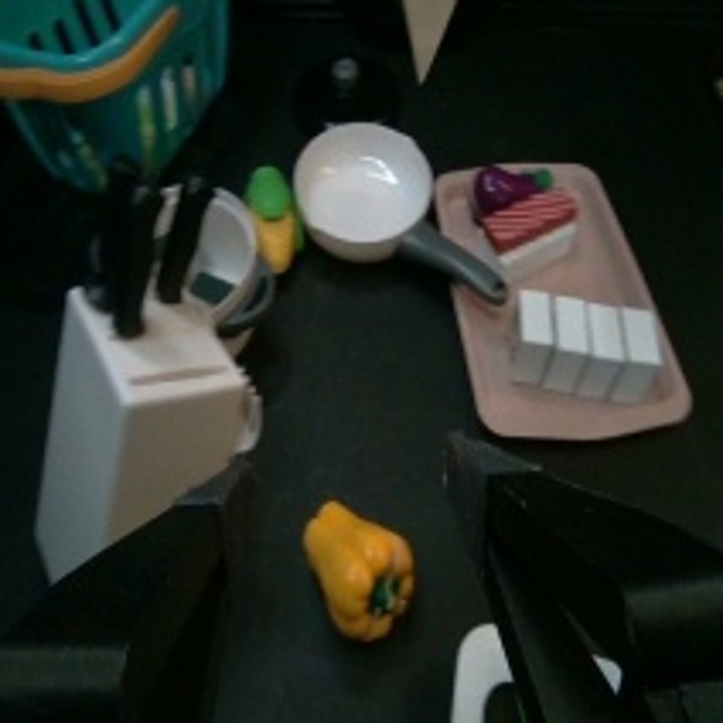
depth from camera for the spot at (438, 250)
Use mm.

Close to 435 mm.

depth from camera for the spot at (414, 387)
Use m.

Approximately 0.403 m.

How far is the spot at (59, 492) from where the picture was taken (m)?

Estimated at 0.280 m.

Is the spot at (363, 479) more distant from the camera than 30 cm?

yes

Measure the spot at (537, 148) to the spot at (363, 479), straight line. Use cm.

34.2 cm

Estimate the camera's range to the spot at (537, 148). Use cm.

55.4 cm from the camera.

